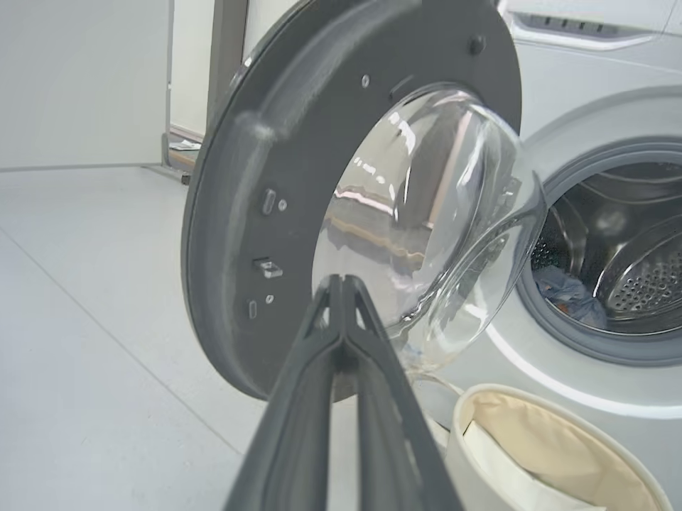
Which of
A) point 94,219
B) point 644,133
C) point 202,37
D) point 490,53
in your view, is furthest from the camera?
point 202,37

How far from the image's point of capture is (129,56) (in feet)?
5.595

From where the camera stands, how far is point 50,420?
2.000 ft

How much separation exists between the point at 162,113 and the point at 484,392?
2092 mm

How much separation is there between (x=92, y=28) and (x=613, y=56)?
79.81 inches

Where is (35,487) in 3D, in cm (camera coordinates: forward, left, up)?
(50.9, 45.4, -34.6)

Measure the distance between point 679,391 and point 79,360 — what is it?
3.577 ft

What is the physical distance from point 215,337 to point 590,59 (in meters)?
0.555

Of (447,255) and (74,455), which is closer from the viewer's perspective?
(447,255)

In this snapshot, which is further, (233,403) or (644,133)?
(233,403)

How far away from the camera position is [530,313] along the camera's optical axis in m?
0.584

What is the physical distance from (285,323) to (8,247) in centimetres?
129.6

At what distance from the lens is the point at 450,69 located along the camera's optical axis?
29.1 centimetres

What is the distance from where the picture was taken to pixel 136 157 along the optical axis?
1.955 m

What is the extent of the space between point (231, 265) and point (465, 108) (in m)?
0.234

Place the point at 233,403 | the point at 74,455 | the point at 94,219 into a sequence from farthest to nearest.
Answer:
the point at 94,219, the point at 233,403, the point at 74,455

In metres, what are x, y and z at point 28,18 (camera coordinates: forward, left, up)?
(1.385, 1.304, 0.989)

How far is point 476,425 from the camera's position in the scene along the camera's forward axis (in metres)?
0.626

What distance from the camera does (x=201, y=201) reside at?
0.221 metres

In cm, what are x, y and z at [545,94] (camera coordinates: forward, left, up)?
(47.0, -28.8, 22.8)

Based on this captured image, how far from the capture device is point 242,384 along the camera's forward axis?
278mm

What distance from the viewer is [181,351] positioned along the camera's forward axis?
83.6 centimetres

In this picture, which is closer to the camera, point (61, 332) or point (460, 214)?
point (460, 214)
